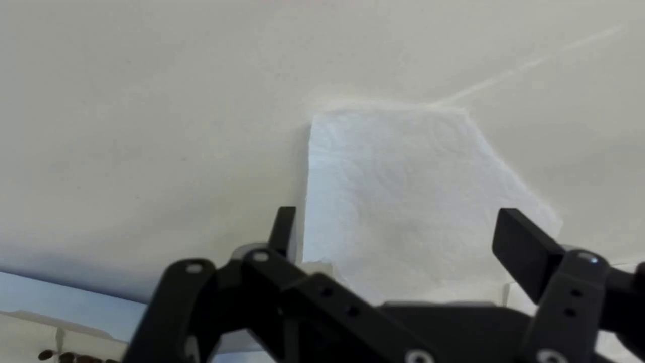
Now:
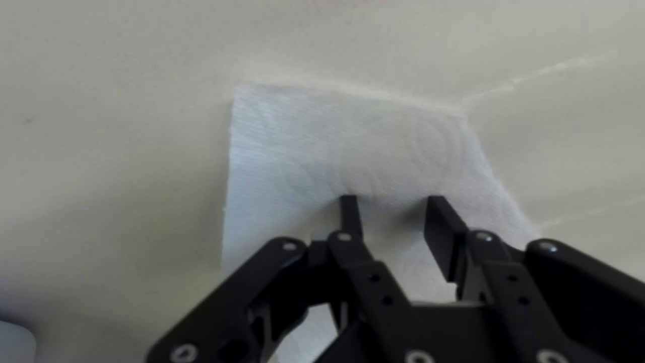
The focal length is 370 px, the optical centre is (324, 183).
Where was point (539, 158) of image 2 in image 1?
[527, 136]
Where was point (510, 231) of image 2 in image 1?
[513, 192]
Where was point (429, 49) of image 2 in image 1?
[438, 73]
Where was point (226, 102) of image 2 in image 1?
[305, 125]
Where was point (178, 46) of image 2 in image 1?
[274, 93]
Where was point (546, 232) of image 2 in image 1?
[541, 190]
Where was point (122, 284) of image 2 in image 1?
hidden
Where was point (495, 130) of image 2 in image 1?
[491, 121]
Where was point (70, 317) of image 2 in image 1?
hidden
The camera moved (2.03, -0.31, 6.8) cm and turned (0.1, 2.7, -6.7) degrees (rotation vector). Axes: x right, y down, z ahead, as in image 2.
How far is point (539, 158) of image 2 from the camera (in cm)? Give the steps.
In image 1: (527, 136)
Lens distortion: small
With the camera's turn undone = (527, 136) rotated by (-0.1, -2.7, 6.7) degrees = (509, 160)
Parallax in x = 509 − 539 = -30 px
Pixels from centre = 509 − 324 = 185 px
Depth = (focal length × move right − pixels from centre × move ahead) ÷ parallax = (370 × 2.03 − 185 × 6.8) ÷ (-30) = (751.1 − 1258) ÷ (-30) = -506.9 ÷ (-30) = 16.9 cm
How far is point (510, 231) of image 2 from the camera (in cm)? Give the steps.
In image 1: (513, 192)
Lens distortion: small
With the camera's turn undone = (513, 192) rotated by (-0.1, -2.7, 6.7) degrees = (489, 213)
Parallax in x = 489 − 510 = -21 px
Pixels from centre = 489 − 324 = 165 px
Depth = (focal length × move right − pixels from centre × move ahead) ÷ parallax = (370 × 2.03 − 165 × 6.8) ÷ (-21) = (751.1 − 1122) ÷ (-21) = -370.9 ÷ (-21) = 17.7 cm
